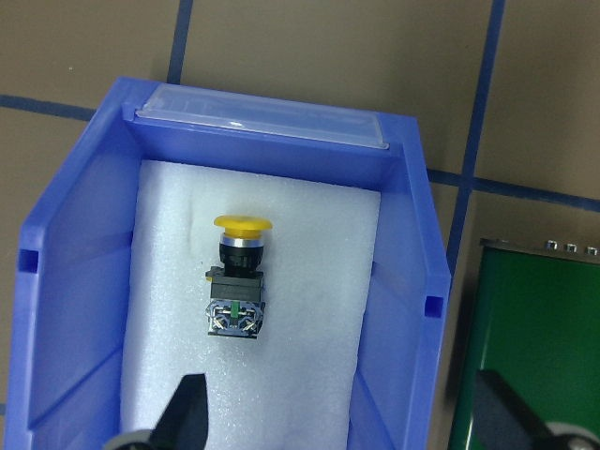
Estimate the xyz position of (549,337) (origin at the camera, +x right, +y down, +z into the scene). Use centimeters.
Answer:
(16.0, 7.2, 28.1)

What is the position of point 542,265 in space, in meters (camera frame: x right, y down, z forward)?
(0.153, 0.025, 0.277)

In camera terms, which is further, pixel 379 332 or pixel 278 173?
pixel 278 173

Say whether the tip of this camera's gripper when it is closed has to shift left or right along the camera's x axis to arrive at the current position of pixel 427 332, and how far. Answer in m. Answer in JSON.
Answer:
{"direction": "right", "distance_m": 0.047}

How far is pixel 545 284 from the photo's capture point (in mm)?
279

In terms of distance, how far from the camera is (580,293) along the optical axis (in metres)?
0.280

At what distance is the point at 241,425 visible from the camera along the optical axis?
311 mm

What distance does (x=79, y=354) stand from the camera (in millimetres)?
248

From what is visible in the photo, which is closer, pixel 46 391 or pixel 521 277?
pixel 46 391

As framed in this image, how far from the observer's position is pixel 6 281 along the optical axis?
330 millimetres

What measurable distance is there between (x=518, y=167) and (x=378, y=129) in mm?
140

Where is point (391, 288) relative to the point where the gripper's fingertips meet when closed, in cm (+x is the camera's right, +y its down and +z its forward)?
(4.1, -2.1, 9.9)

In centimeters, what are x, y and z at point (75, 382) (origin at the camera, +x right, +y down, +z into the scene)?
(-12.9, 8.8, 24.6)

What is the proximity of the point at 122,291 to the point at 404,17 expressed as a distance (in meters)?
0.290

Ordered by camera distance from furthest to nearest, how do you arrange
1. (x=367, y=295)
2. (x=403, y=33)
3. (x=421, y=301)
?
(x=403, y=33) > (x=367, y=295) > (x=421, y=301)

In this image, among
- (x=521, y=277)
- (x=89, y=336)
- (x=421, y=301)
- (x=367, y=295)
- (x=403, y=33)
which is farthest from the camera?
(x=403, y=33)

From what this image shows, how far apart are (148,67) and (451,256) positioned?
0.275m

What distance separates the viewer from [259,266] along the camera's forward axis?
12.10 inches

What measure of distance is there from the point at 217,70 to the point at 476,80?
0.657ft

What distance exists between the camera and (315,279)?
0.310 meters

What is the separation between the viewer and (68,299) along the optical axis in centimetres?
22.8

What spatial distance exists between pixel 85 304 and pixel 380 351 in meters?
0.175

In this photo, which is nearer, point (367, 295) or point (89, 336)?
point (89, 336)

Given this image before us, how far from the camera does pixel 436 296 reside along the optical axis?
0.678ft

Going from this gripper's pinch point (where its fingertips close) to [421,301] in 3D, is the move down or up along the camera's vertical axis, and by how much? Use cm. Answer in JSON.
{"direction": "up", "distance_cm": 2.1}

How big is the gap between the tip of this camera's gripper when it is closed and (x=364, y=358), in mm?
147
